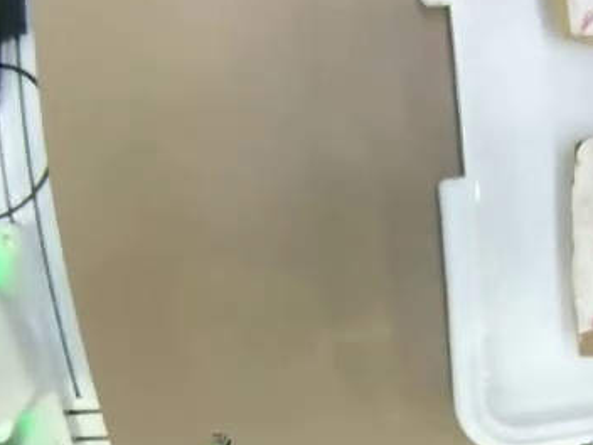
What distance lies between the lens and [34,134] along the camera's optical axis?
20.83 inches

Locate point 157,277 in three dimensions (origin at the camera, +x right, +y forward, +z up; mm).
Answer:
(-89, 381, -33)

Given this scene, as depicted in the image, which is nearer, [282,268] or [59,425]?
[282,268]

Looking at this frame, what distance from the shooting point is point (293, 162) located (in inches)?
14.23

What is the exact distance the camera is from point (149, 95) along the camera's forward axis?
1.192 feet

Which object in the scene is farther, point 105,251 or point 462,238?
point 105,251

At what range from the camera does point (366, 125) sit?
35.4 centimetres

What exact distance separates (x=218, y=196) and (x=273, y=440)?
166 mm

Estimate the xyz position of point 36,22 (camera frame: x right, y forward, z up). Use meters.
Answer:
(-0.171, 0.362, 0.131)

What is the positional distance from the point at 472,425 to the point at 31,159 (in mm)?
440

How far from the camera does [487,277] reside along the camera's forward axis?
35.7cm

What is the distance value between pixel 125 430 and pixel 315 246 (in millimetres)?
188

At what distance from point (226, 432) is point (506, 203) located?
0.236 metres

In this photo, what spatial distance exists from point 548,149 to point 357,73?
122 millimetres

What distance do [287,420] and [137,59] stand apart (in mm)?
249

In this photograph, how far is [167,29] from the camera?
0.356 metres

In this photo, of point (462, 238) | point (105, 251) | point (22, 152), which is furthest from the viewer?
point (22, 152)

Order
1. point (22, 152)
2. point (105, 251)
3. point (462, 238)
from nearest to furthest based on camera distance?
1. point (462, 238)
2. point (105, 251)
3. point (22, 152)

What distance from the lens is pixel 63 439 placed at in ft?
1.831

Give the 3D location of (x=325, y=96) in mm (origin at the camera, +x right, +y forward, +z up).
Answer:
(16, 354, 74)

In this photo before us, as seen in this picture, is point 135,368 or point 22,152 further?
point 22,152

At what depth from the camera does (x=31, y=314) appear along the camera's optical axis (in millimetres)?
544

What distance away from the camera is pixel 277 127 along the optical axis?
1.179ft
